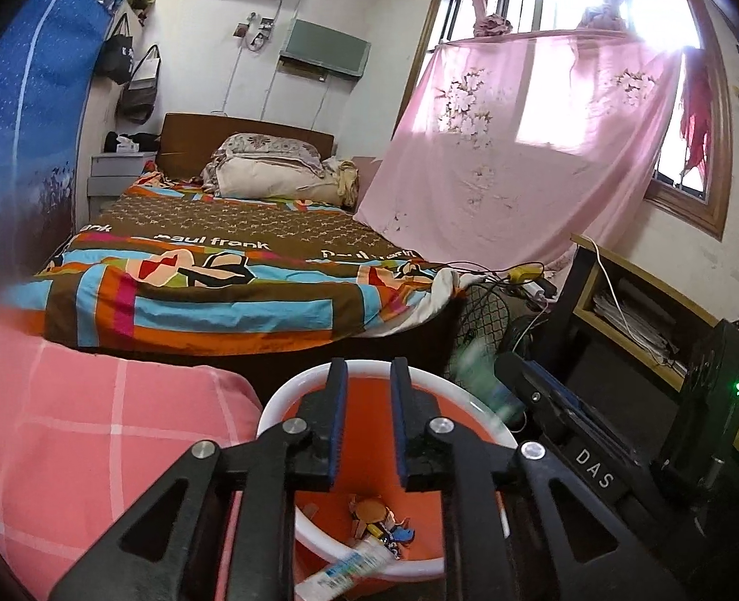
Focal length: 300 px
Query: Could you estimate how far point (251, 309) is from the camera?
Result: Point (251, 309) sits about 0.526 m away.
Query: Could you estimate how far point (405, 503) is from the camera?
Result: Point (405, 503) sits about 0.390 m away.
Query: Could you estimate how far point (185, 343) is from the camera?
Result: Point (185, 343) sits about 0.452 m away.
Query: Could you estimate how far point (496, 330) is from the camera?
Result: Point (496, 330) sits about 0.675 m away.
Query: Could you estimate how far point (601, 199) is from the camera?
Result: Point (601, 199) sits about 0.671 m away.
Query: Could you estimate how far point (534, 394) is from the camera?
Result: Point (534, 394) sits about 0.140 m away.
